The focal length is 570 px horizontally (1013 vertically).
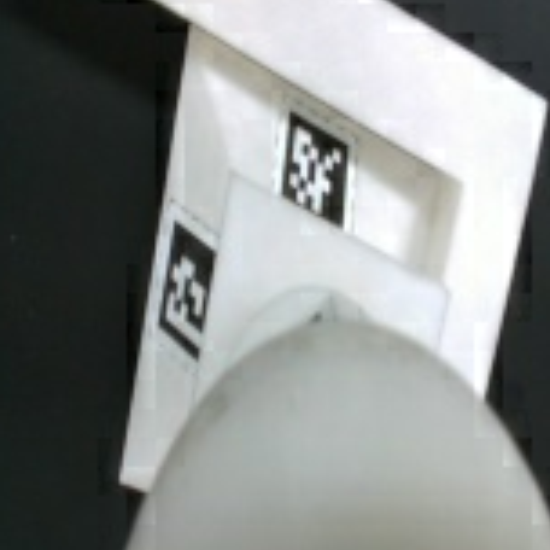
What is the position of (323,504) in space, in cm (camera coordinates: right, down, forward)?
(0.5, 1.4, 6.1)

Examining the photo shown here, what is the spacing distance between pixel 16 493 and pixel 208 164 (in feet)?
0.32

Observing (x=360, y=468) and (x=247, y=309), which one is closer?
(x=360, y=468)

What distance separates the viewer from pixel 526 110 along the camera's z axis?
0.17 m

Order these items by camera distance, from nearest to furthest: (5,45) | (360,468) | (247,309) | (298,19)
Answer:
1. (360,468)
2. (247,309)
3. (298,19)
4. (5,45)

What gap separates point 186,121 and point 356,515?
0.455 ft

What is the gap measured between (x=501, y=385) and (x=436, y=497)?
0.530 ft

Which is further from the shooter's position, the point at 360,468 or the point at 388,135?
the point at 388,135

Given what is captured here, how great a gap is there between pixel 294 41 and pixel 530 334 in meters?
0.11

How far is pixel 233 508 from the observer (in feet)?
0.20

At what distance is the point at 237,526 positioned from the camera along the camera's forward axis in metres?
0.06

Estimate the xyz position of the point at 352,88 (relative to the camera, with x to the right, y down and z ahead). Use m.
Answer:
(0.023, -0.031, 0.169)

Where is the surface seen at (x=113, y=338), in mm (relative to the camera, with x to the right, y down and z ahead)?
(-56, 13, 203)

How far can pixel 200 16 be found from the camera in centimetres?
16.6

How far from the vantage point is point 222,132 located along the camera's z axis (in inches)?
7.28

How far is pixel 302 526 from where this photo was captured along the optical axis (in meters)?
0.06

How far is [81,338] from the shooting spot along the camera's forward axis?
7.98 inches

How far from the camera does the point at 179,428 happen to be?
0.19m

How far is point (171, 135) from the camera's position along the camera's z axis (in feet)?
0.65

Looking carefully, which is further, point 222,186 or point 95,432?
point 95,432

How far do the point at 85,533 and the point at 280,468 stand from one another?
6.60 inches

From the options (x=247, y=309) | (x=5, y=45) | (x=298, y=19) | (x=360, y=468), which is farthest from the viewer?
(x=5, y=45)

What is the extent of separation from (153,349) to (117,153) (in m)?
0.04
